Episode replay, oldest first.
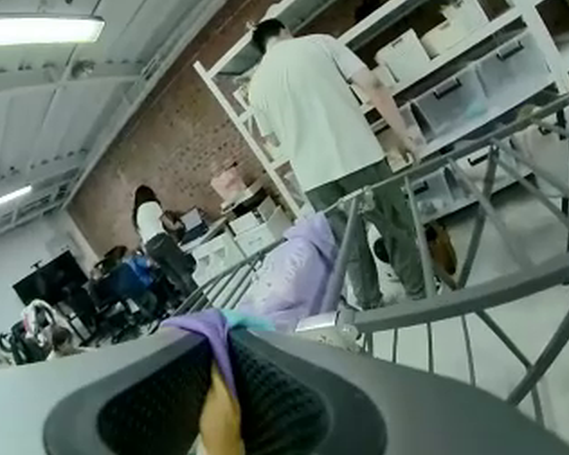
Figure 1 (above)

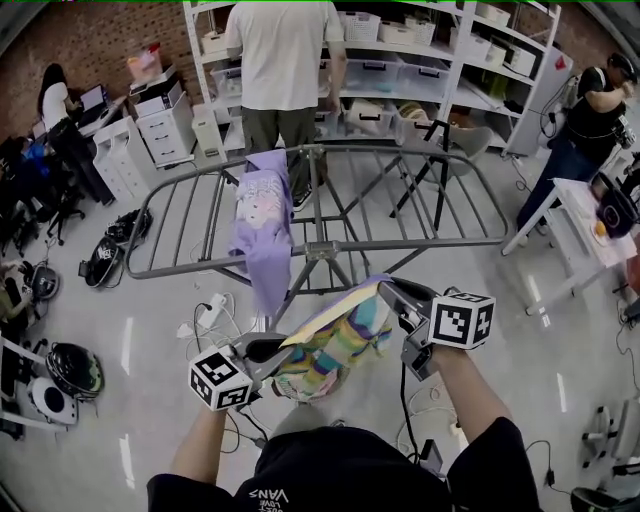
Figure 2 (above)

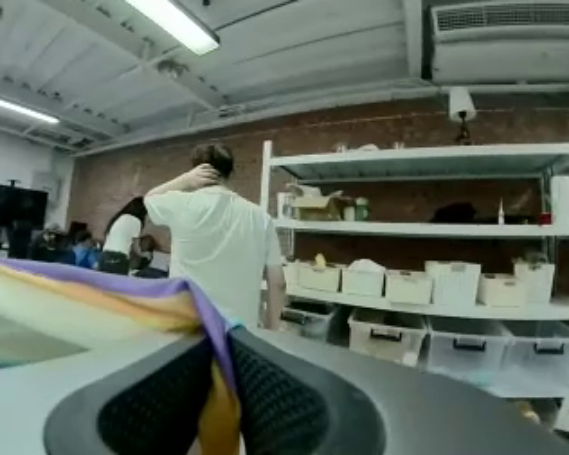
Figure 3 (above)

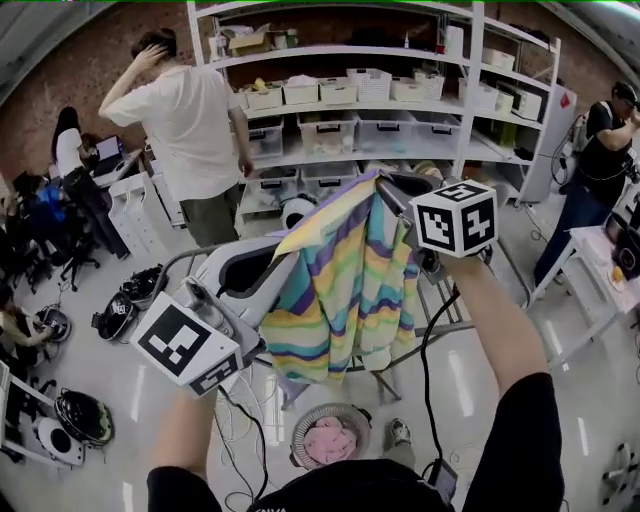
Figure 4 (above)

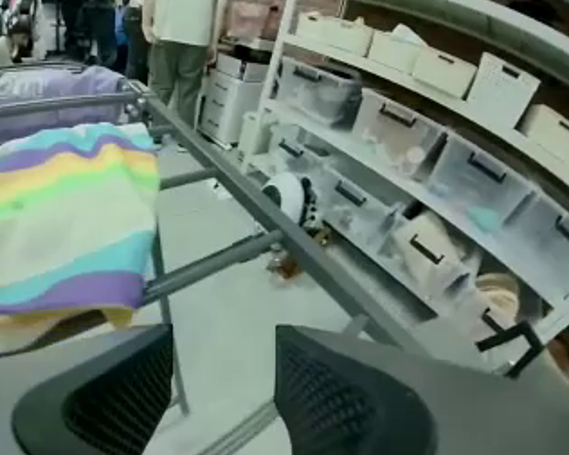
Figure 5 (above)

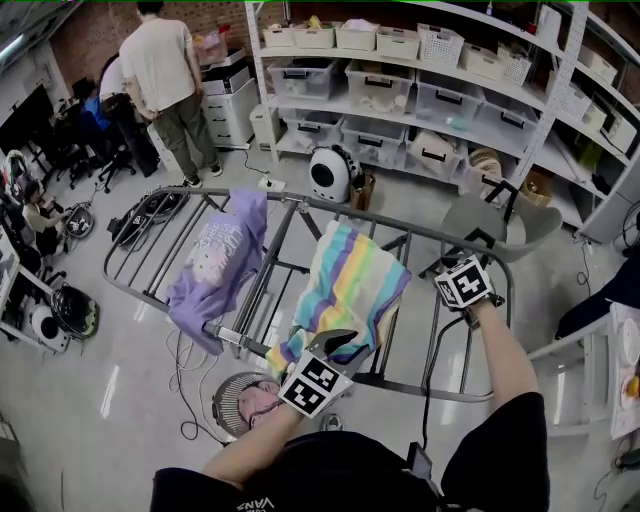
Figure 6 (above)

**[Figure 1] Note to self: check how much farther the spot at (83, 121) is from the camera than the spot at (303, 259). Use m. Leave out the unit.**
2.20

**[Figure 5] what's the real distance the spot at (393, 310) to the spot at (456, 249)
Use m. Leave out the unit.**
0.47

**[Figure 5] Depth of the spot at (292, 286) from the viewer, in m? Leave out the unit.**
1.38

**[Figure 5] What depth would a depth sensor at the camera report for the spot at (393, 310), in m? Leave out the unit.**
1.48

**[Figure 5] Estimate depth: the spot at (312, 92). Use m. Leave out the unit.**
1.45

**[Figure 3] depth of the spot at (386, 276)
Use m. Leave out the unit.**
1.54

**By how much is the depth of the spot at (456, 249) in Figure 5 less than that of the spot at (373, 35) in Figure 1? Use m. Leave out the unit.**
0.54

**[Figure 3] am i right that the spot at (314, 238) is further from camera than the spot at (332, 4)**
yes

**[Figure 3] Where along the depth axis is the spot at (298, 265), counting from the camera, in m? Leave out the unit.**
1.75

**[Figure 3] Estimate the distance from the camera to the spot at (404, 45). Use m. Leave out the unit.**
1.92

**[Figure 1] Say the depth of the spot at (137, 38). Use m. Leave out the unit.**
2.12

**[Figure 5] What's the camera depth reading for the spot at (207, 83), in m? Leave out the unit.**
2.07

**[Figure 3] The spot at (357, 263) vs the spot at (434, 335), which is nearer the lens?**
spot at (434, 335)

